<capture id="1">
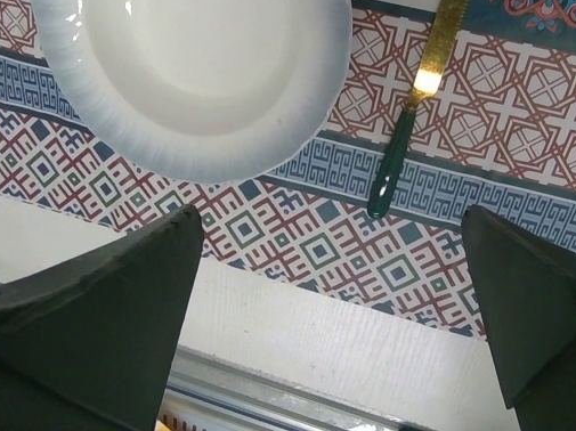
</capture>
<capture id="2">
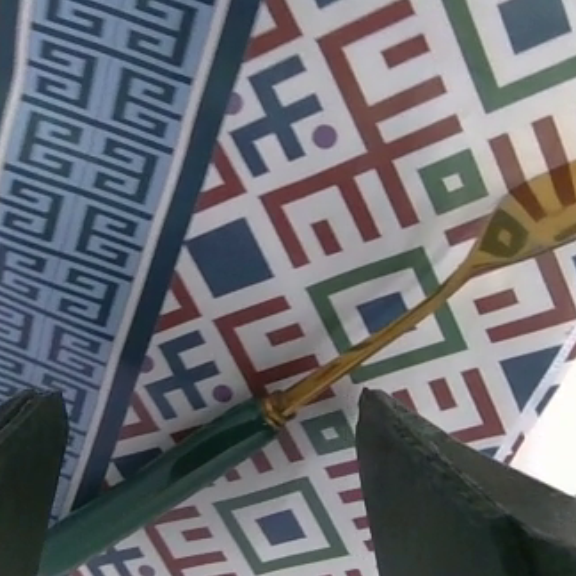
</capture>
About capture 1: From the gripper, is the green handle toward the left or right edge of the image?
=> right
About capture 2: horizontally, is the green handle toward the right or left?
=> left
